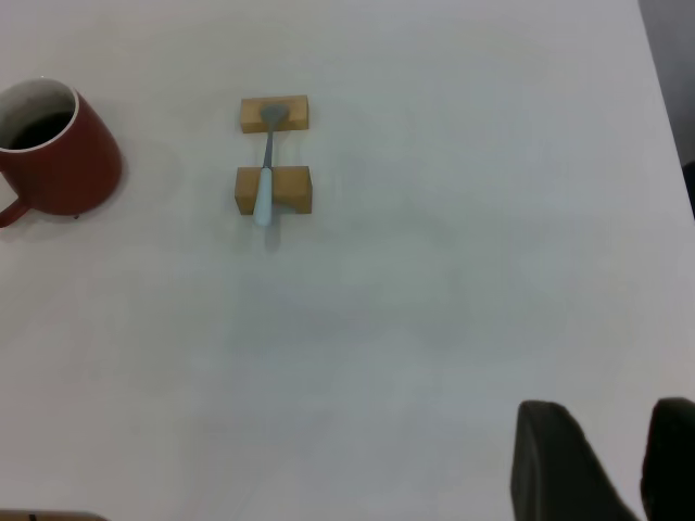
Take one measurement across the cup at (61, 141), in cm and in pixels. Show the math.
Real size ~ 10.9 cm
Edges: (61, 83), (61, 215)
Apparent size = 215 - 83 = 132 px
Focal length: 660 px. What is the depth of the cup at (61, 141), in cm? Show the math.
Depth = focal length * real size / apparent size = 660 * 10.9 / 132 = 54.5 cm
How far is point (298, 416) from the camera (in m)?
0.477
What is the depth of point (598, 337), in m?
0.497
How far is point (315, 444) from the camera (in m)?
0.466
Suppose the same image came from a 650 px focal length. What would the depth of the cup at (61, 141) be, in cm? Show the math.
Depth = focal length * real size / apparent size = 650 * 10.9 / 132 = 53.7 cm
